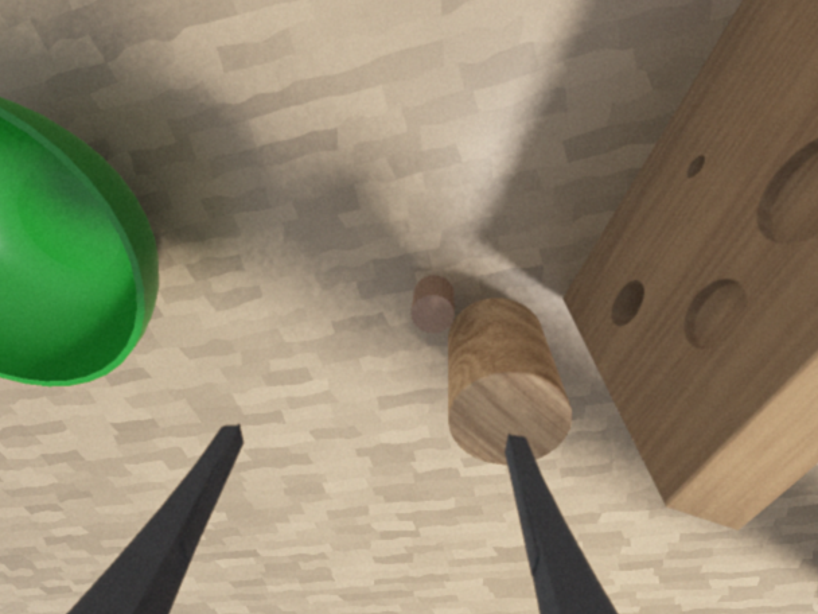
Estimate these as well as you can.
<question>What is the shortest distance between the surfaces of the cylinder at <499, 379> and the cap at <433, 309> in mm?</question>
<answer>7 millimetres</answer>
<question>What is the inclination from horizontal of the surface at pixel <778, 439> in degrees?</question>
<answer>0 deg</answer>
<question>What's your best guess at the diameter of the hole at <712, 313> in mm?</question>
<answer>20 millimetres</answer>
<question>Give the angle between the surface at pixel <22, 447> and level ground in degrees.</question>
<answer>0 deg</answer>
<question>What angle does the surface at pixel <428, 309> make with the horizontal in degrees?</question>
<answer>0 deg</answer>
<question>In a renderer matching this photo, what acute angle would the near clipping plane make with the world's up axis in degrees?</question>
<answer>62 deg</answer>
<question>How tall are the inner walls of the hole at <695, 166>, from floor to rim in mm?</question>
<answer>4 millimetres</answer>
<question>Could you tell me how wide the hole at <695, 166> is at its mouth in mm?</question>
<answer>8 millimetres</answer>
